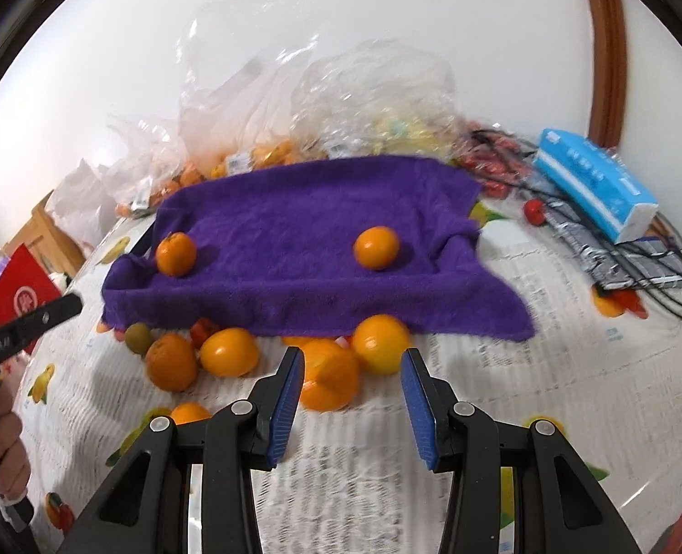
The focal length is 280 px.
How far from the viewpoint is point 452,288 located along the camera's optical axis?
0.500 ft

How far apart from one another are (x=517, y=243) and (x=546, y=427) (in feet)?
0.662

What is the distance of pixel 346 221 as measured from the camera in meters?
0.269

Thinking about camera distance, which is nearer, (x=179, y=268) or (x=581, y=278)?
(x=581, y=278)

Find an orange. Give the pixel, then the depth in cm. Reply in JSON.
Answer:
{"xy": [330, 379], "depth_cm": 13.4}

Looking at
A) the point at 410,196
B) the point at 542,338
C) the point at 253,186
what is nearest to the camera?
the point at 542,338

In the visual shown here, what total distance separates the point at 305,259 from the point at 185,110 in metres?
0.197

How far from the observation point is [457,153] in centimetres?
25.5

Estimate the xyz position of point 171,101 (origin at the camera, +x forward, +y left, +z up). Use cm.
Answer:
(41.0, 34.7, 35.7)

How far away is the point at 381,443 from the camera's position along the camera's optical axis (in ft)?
0.425

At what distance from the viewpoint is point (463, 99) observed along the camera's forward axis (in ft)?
1.237

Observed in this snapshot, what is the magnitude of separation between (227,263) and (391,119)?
233mm

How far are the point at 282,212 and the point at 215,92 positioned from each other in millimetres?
153

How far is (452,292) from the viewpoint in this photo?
0.153 m

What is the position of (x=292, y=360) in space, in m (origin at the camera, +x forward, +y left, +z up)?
(0.104, 0.019, -0.032)

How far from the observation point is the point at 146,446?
0.052 metres

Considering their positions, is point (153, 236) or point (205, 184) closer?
point (153, 236)

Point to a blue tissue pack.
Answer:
(597, 183)

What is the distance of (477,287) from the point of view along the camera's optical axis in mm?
151
